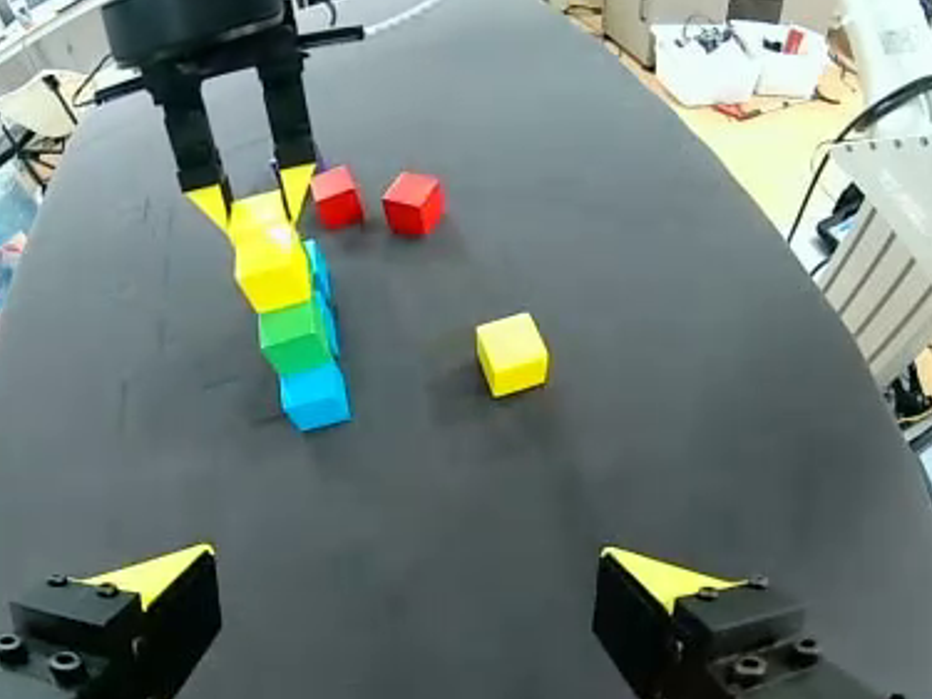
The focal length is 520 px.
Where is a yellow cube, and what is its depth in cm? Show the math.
Position in the image: (515, 359)
Endpoints: (501, 318), (524, 389)
Size in the image = √((524 − 501)² + (389 − 318)²) = 75 px
True size ≈ 4.0 cm
Depth = focal length × true size ÷ size in the image = 520 × 4.0 ÷ 75 = 27.7 cm
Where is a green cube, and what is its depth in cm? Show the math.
Position in the image: (294, 339)
Endpoints: (262, 349), (326, 330)
Size in the image = √((326 − 262)² + (349 − 330)²) = 67 px
True size ≈ 3.5 cm
Depth = focal length × true size ÷ size in the image = 520 × 3.5 ÷ 67 = 27.2 cm
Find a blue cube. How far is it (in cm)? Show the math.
Position in the image: (316, 391)
Endpoints: (285, 405), (345, 390)
Size in the image = √((345 − 285)² + (405 − 390)²) = 62 px
True size ≈ 3.3 cm
Depth = focal length × true size ÷ size in the image = 520 × 3.3 ÷ 62 = 27.7 cm
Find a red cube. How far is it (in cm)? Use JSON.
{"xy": [416, 202], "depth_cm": 34.0}
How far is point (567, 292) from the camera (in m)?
0.32
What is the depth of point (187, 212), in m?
0.43
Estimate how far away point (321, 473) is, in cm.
28.6
